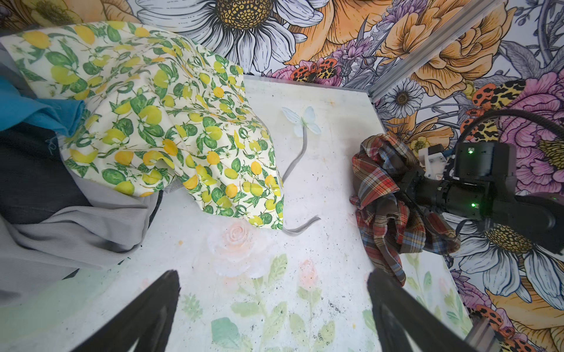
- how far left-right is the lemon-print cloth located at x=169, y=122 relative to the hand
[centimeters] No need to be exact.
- left 12 centimeters
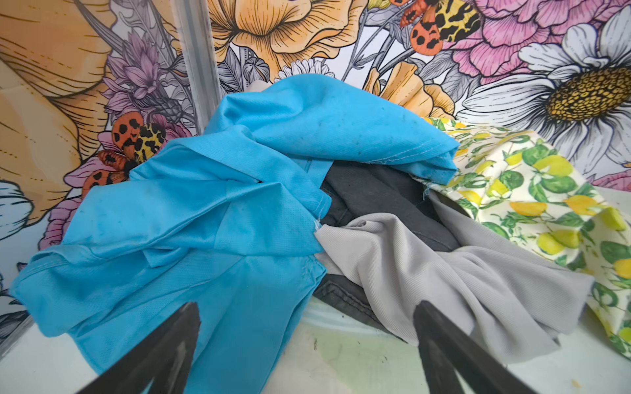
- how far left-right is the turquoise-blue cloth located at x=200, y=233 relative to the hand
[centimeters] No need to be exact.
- left 10 centimeters
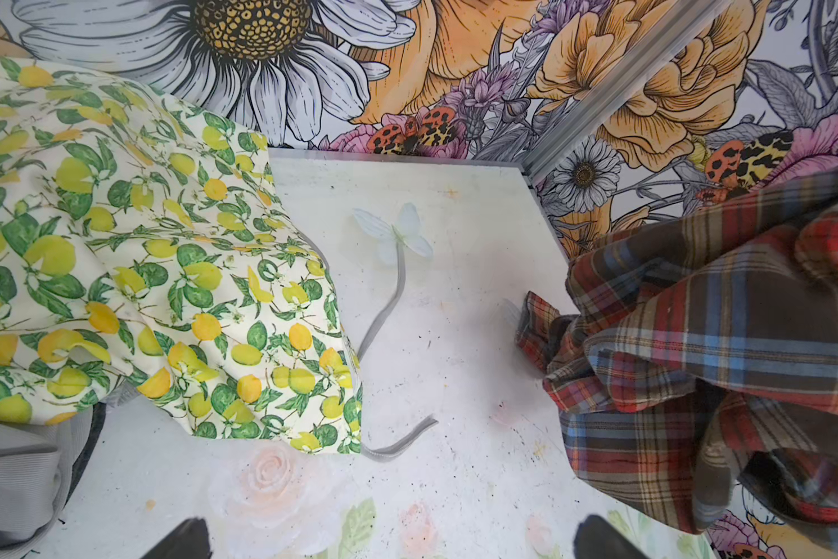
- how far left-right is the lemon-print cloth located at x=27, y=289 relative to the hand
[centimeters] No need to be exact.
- left 21 centimeters
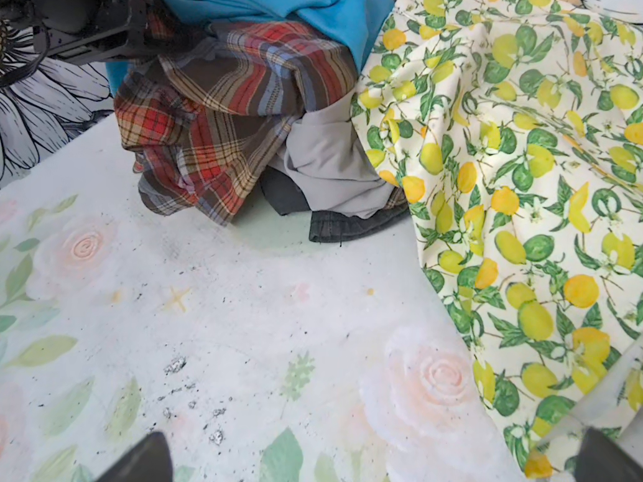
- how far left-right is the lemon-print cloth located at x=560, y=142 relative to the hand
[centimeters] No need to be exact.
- right 14 centimeters
